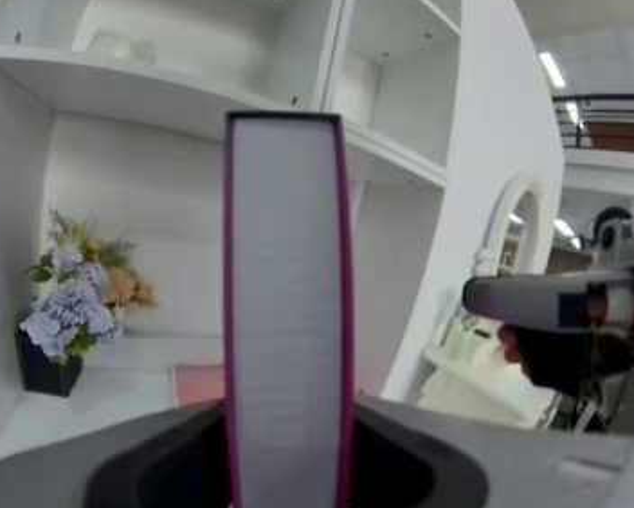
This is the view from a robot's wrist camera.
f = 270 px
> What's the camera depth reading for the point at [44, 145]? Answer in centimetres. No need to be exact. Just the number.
30
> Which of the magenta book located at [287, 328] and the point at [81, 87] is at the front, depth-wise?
magenta book located at [287, 328]
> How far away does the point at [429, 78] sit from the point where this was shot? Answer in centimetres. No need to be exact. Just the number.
51
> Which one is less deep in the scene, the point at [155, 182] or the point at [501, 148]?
point at [155, 182]
